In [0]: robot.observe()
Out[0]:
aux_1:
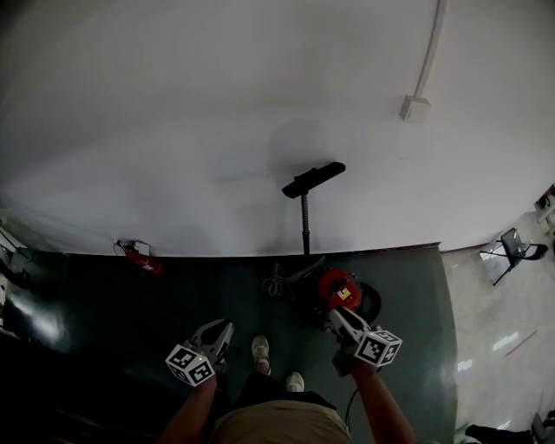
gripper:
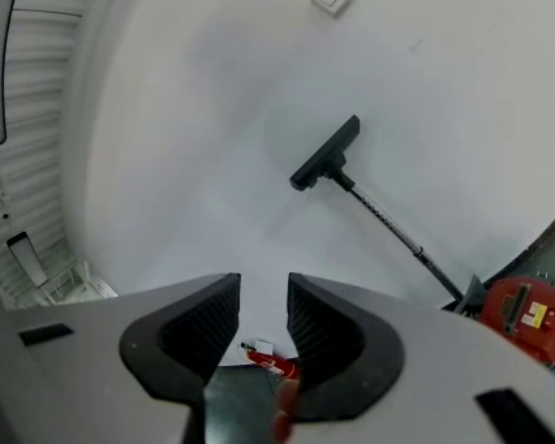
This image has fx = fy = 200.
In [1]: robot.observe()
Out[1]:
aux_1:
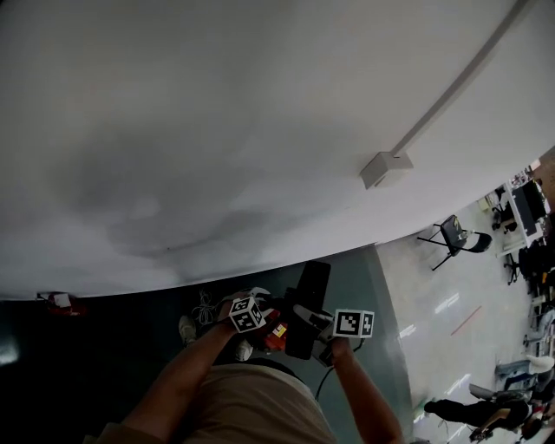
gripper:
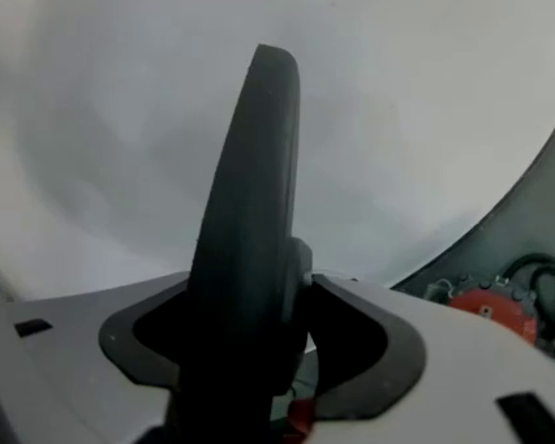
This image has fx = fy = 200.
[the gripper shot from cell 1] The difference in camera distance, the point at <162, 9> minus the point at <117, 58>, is -3 centimeters.
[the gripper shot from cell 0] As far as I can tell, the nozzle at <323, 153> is 48 centimeters from the camera.
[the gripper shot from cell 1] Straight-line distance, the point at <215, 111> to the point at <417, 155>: 40 centimeters.
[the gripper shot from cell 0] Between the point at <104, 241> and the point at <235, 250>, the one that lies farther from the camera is the point at <104, 241>.
